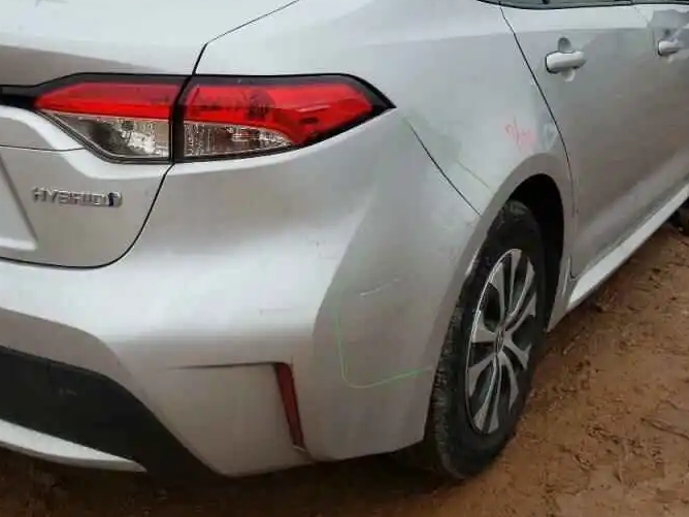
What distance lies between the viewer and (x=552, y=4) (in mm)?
2830

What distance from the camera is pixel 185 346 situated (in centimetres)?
185

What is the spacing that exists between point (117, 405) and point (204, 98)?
58cm

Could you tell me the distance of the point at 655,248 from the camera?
4.53 metres

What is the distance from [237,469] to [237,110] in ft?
2.28

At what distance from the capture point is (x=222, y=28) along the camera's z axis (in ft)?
6.19

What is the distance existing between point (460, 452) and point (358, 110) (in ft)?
3.22

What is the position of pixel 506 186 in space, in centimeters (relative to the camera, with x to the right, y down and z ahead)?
(36, -16, 240)

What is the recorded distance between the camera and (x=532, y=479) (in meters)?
2.79

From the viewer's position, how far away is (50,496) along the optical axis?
8.60 feet

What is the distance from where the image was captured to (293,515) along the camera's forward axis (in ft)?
8.56

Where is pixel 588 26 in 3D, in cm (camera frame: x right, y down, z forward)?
(67, -64, 294)

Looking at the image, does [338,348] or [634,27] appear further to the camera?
[634,27]

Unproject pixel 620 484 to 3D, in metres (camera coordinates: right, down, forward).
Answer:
(0.70, 0.57, 2.79)

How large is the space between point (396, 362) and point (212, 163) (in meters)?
0.59

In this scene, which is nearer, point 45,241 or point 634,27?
point 45,241

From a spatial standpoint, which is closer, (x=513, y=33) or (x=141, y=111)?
(x=141, y=111)

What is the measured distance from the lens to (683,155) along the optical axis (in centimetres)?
403

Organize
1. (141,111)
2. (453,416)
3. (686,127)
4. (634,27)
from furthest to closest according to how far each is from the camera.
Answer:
(686,127) > (634,27) > (453,416) > (141,111)

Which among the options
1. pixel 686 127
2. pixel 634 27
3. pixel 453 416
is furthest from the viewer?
pixel 686 127

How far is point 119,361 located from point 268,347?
27cm

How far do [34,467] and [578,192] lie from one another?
1.62m

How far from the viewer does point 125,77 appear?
1.81 m
